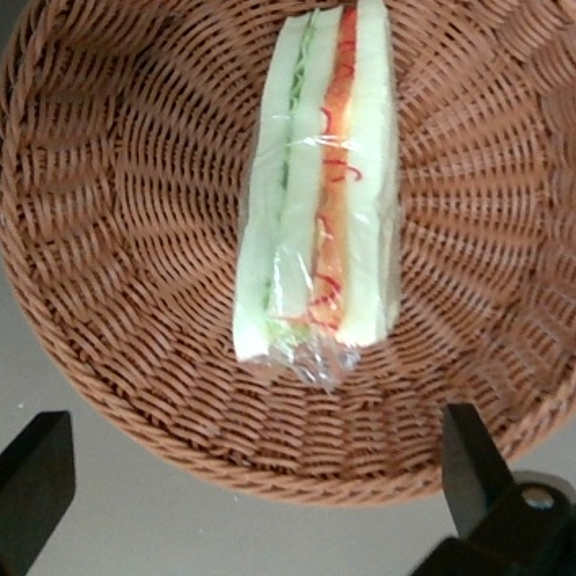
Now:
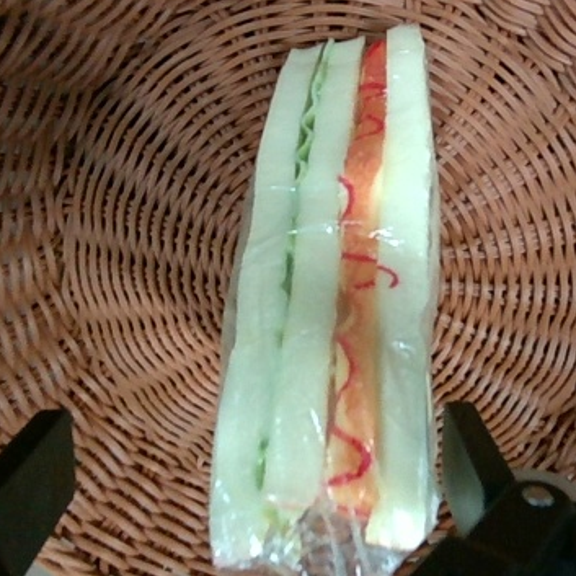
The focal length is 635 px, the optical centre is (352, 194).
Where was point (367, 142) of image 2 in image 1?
[341, 82]
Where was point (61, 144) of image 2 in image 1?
[112, 97]
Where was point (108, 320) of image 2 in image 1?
[151, 236]
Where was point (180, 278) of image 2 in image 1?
[206, 200]
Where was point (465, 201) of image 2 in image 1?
[425, 132]
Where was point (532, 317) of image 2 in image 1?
[481, 223]
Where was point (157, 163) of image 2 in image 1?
[187, 110]
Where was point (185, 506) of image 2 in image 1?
[215, 382]
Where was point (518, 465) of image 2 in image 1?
[475, 349]
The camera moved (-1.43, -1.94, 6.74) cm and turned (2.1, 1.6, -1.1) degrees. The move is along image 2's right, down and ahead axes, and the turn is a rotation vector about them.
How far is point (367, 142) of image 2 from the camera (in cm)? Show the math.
In image 1: (341, 82)
Lens distortion: small
With the camera's turn undone = (341, 82) rotated by (-2.1, -1.6, 1.1) degrees = (325, 105)
Shift in x = 325 - 367 = -42 px
Pixels from centre = 325 - 352 = -27 px
Depth = (focal length * move right - pixels from centre * move ahead) / shift = (635 * (-1.43) - (-27) * 6.74) / (-42) = (-908.05 - (-181.98)) / (-42) = -726.07 / (-42) = 17.3 cm
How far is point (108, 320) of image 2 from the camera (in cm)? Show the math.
In image 1: (151, 236)
Lens distortion: small
With the camera's turn undone = (151, 236) rotated by (-2.1, -1.6, 1.1) degrees = (130, 256)
Shift in y = 256 - 320 = -64 px
Pixels from centre = 256 - 194 = 62 px
Depth = (focal length * move down - pixels from centre * move ahead) / shift = (635 * (-1.94) - 62 * 6.74) / (-64) = (-1231.9 - 417.88) / (-64) = -1649.78 / (-64) = 25.8 cm
